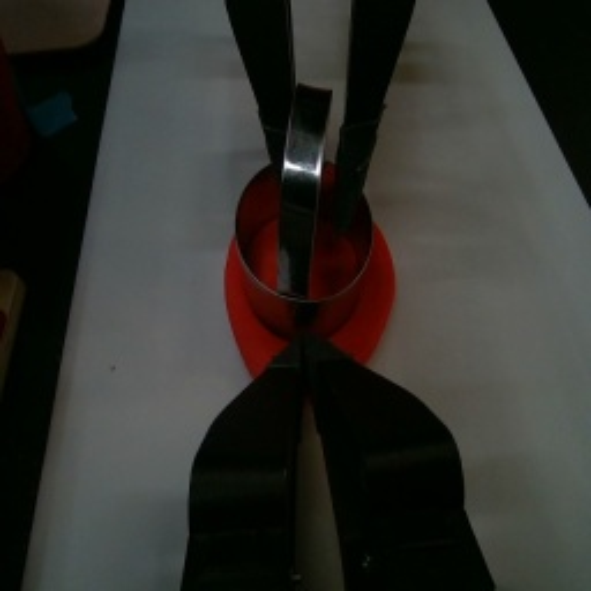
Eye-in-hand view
Is distance camera to the spot at x=469, y=229 smaller than 0.24 metres? Answer yes or no.
yes
Distance from the spot at x=552, y=287 to the spot at x=569, y=474? Use a full sentence.
The vector from the spot at x=569, y=474 to the spot at x=552, y=287 has a length of 0.065 metres.
Estimate how far from the lens the spot at x=17, y=100 is. Use a full sentence.
In camera coordinates, the spot at x=17, y=100 has a depth of 0.180 metres.
Identify whichever of the spot at x=552, y=287 and the spot at x=340, y=358 lies farther from the camera. Use a full sentence.
Seen from the camera, of the spot at x=552, y=287 and the spot at x=340, y=358 the further one is the spot at x=552, y=287.
Please determine how far apart the spot at x=17, y=100 and the spot at x=525, y=518 are. Use a full sentence.
The real-world distance between the spot at x=17, y=100 and the spot at x=525, y=518 is approximately 0.267 metres.
How far would I have to move to get from the spot at x=340, y=358 to the spot at x=469, y=229 in a straight line? Use a full sentence.
A string stretched from the spot at x=340, y=358 to the spot at x=469, y=229 would measure 0.104 metres.
what depth is the spot at x=525, y=518 at
Use a full sentence.
The camera is separated from the spot at x=525, y=518 by 0.132 metres.
How far back from the lens is the spot at x=10, y=451? Use a full sentence.
The distance from the camera to the spot at x=10, y=451 is 0.134 metres.
